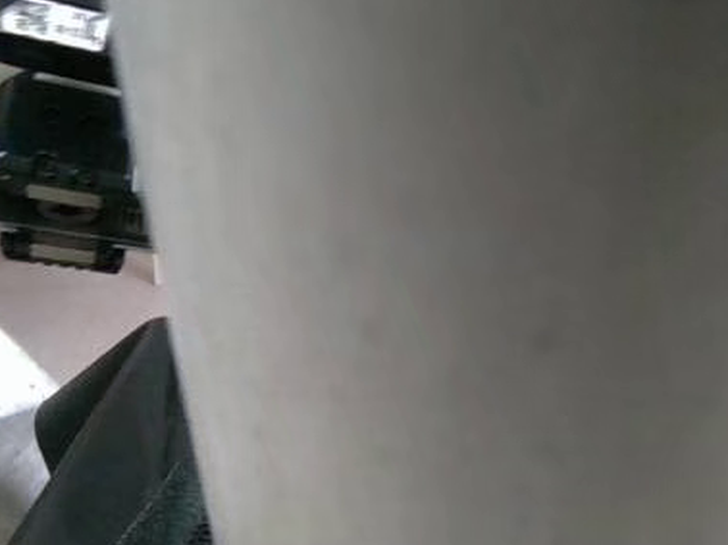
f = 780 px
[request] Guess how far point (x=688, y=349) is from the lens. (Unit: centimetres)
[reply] 5.0 cm.
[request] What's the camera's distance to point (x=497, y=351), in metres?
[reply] 0.051 m.
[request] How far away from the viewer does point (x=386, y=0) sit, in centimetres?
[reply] 4.7 cm.
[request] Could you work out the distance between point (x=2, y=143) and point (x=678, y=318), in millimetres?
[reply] 179 mm.
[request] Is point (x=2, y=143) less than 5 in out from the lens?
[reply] No.
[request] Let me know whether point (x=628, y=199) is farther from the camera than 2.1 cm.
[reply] Yes.
